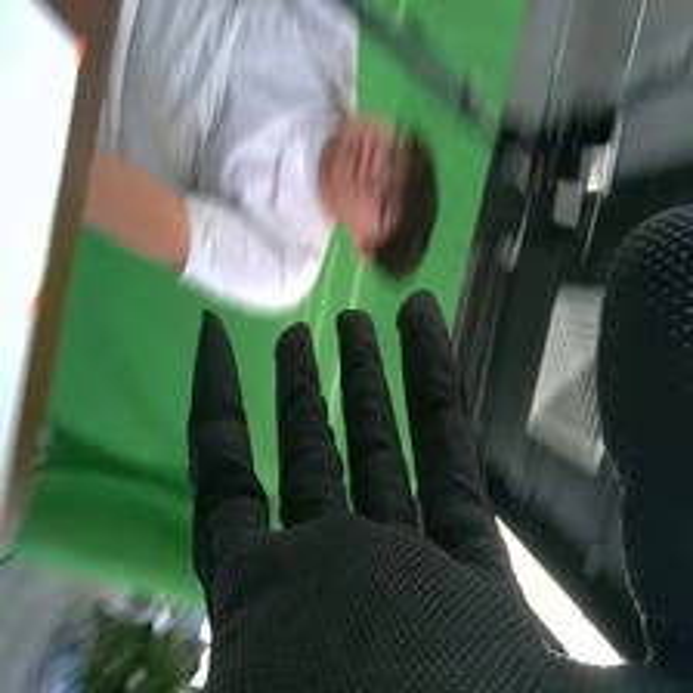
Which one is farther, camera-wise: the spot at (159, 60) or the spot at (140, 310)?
spot at (140, 310)
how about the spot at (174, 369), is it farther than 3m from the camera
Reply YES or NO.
NO
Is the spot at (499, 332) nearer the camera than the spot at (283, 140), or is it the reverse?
spot at (283, 140)
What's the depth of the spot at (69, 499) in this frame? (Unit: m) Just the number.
1.29
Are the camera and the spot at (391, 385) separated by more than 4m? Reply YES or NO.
NO
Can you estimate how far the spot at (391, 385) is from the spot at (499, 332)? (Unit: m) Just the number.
1.36
